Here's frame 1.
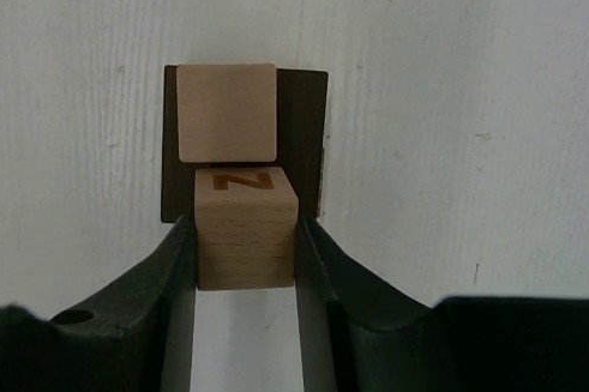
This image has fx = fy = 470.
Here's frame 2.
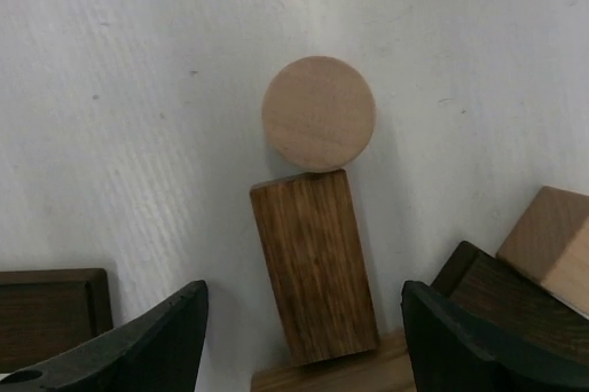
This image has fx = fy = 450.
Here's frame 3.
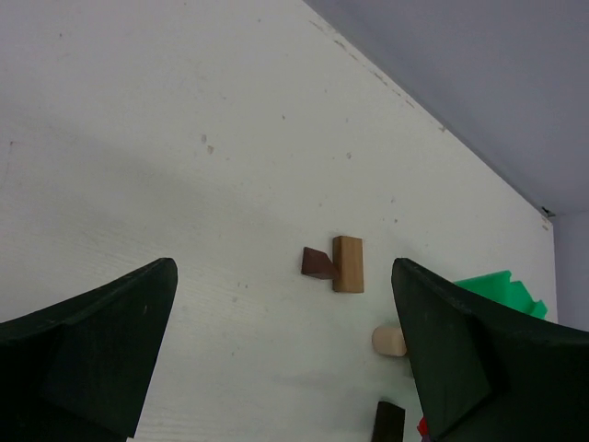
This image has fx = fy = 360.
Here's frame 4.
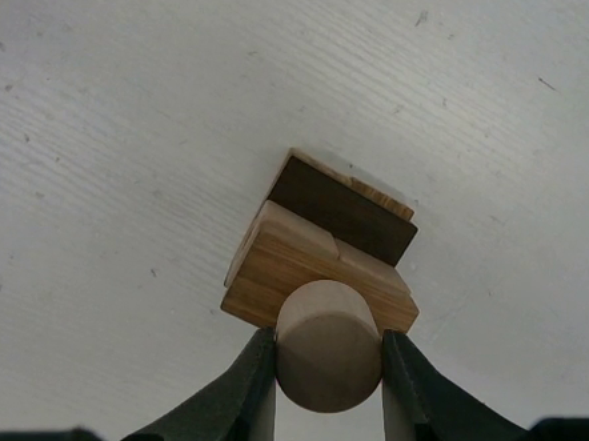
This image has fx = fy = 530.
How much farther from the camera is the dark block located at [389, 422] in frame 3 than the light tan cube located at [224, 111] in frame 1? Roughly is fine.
243 millimeters
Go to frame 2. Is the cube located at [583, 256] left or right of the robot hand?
Right
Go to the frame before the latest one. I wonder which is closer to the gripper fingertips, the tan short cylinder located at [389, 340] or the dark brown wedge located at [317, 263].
The dark brown wedge
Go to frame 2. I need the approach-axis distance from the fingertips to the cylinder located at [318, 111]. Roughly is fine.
14 millimeters
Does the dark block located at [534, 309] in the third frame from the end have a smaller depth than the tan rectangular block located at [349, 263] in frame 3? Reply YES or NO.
YES
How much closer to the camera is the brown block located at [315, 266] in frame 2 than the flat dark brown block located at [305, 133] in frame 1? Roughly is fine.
38 millimeters
